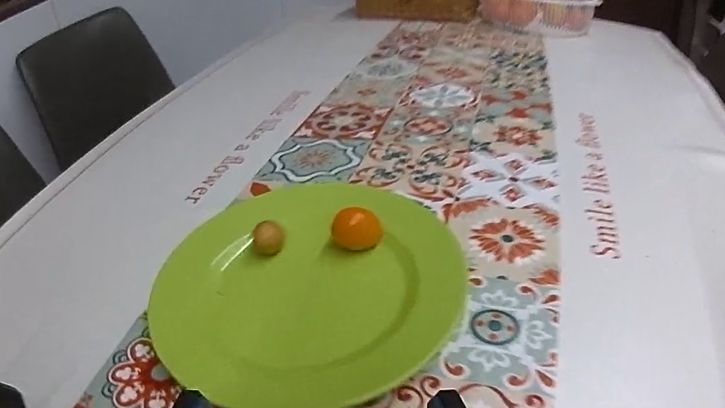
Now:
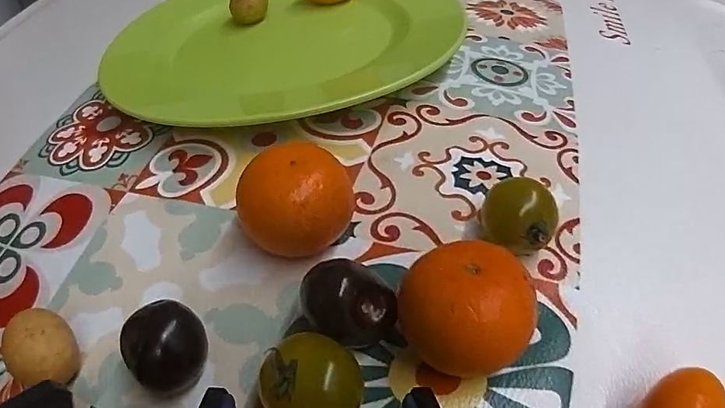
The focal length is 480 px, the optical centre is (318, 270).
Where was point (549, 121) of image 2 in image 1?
[531, 383]
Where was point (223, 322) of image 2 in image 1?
out of view
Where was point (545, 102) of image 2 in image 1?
[530, 360]
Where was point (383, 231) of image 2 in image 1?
out of view
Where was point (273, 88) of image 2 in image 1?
[303, 359]
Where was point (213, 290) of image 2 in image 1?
out of view
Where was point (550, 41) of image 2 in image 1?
[544, 274]
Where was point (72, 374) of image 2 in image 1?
out of view
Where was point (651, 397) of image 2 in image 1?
out of view
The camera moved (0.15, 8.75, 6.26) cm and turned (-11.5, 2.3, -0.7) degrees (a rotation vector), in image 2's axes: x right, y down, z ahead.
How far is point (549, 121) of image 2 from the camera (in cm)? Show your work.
Match in image 1: (531, 383)
Lens distortion: too large to triangulate
Depth ≈ 20.6 cm
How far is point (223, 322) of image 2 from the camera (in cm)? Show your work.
Match in image 1: out of view, so can't triangulate
Depth ≈ 15.8 cm
